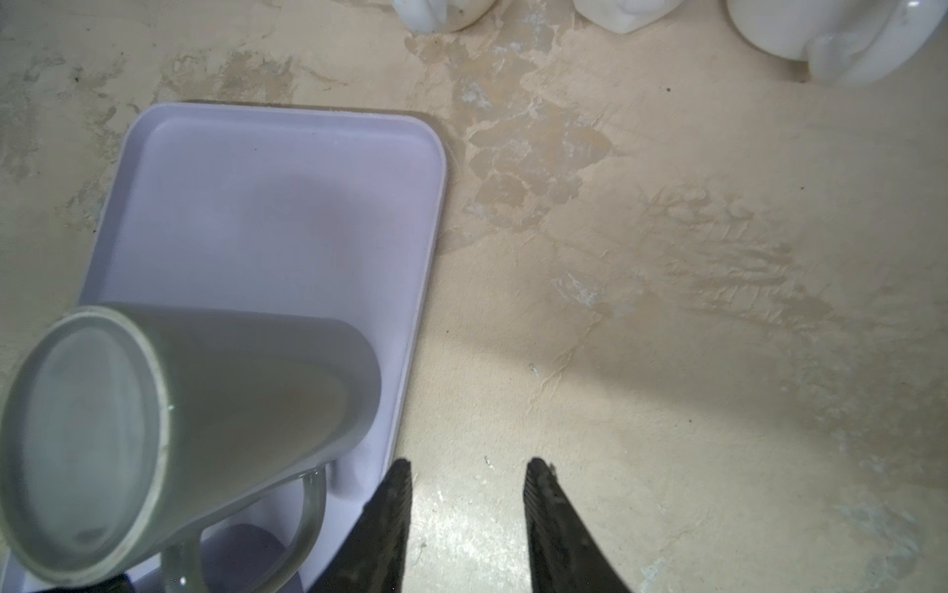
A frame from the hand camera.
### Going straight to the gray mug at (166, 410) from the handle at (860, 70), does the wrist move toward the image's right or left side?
Left.

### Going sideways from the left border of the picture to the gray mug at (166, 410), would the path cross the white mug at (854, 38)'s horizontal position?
No.

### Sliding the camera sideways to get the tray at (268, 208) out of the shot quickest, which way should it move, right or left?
Right.

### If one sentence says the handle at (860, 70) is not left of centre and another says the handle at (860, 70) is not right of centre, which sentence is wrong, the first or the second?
The second.

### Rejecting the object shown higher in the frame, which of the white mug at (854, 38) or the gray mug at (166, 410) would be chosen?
The gray mug.

